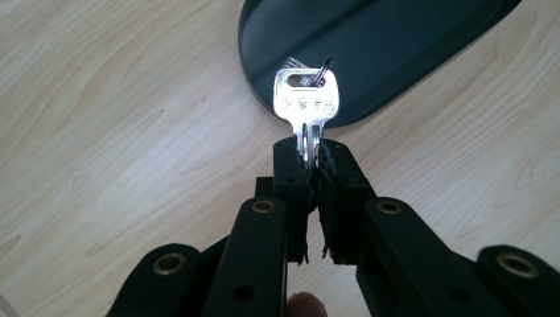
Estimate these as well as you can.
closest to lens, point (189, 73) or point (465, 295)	point (465, 295)
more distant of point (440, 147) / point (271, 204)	point (440, 147)
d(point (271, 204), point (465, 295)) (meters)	0.046
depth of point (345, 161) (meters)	0.096
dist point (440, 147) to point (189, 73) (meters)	0.257
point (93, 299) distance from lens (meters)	0.268
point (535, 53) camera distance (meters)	0.292
